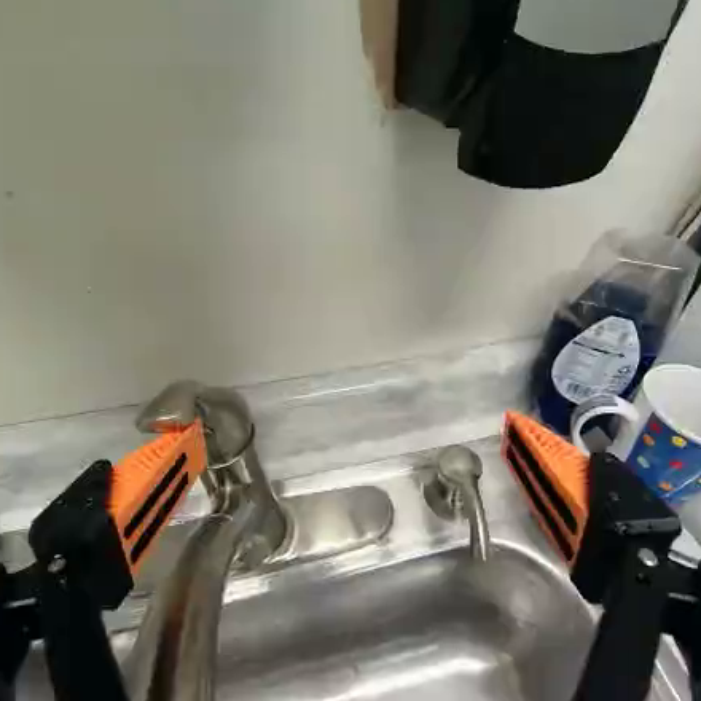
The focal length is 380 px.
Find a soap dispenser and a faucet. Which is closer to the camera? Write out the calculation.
Soap dispenser: pixel (542, 80), depth ≈ 16.8 cm
Faucet: pixel (242, 494), depth ≈ 27.1 cm
Depths: 16.8 < 27.1
Closer: soap dispenser
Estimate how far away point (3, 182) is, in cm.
22.5
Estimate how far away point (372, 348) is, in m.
0.388
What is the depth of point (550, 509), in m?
0.138
